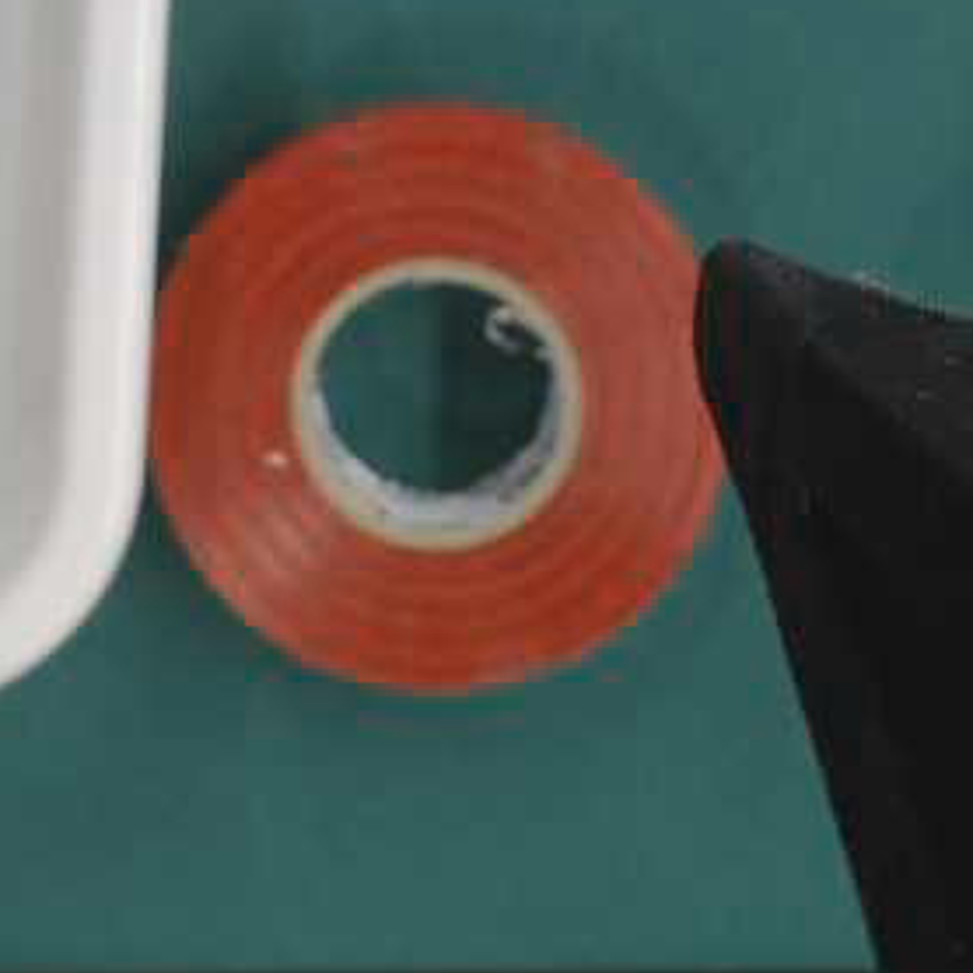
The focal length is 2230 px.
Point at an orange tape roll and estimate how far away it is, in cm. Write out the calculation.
Location: (435, 593)
Edge pixels: (395, 111), (463, 691)
Size in pixels = sqrt((463 - 395)^2 + (691 - 111)^2) = 584 px
Physical size ≈ 7.5 cm
Distance = focal length * physical size / size in pixels = 2230 * 7.5 / 584 = 28.6 cm
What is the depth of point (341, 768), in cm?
30.5
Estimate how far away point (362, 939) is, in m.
0.308
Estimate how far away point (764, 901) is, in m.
0.305
